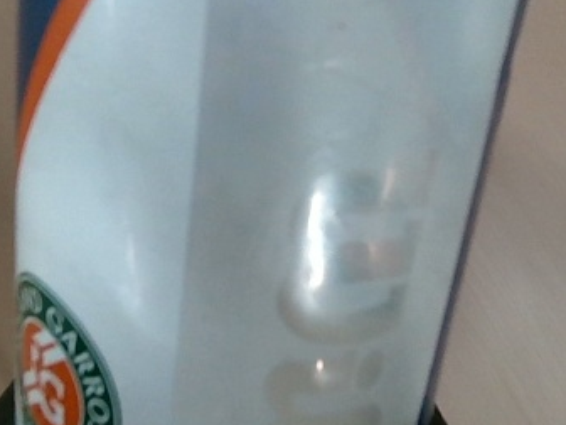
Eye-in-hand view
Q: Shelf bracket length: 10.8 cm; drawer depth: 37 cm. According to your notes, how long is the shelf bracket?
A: The shelf bracket is 10.8 cm long.
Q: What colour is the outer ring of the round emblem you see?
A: The outer ring of the emblem is green.
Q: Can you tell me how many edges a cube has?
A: A cube has twelve edges.
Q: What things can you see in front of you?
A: A shiny container with a round logo, and a plain surface
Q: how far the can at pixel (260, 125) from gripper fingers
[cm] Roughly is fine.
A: 11
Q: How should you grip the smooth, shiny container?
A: Gently, around its sides, without squeezing hard
